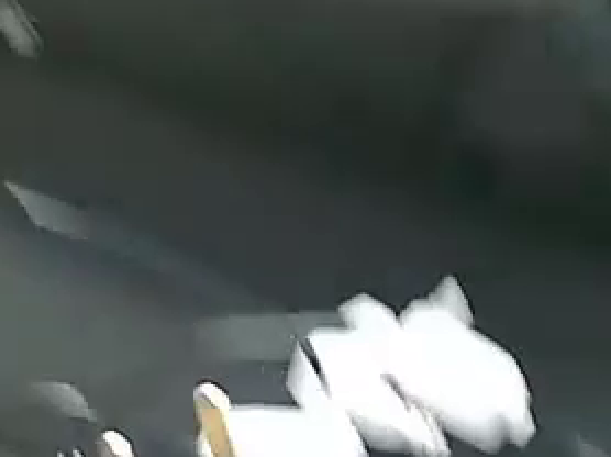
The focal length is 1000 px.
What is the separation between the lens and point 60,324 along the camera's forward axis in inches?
16.17

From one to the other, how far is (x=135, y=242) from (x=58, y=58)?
0.15 m

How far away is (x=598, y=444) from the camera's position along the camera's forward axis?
377 mm

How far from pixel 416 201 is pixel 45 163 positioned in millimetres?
181

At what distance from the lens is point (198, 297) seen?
1.394 ft

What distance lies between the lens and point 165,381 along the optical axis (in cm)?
39.0

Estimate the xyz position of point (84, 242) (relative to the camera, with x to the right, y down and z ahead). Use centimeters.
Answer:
(-10.0, 0.6, 44.8)

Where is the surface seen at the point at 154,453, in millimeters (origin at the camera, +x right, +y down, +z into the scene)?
(-56, 84, 365)

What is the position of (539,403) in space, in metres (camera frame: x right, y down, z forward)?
(0.091, 0.068, 0.391)

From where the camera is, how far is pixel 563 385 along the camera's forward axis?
399mm

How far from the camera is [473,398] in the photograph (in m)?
0.39

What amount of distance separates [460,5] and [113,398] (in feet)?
0.66

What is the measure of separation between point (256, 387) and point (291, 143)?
0.508 feet

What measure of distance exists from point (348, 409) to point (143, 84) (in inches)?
9.10

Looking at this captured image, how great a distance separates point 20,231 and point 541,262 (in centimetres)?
23.5

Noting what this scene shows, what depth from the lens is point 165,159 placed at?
0.49 meters

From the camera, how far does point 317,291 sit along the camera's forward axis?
1.414ft

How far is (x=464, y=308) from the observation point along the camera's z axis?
426 mm
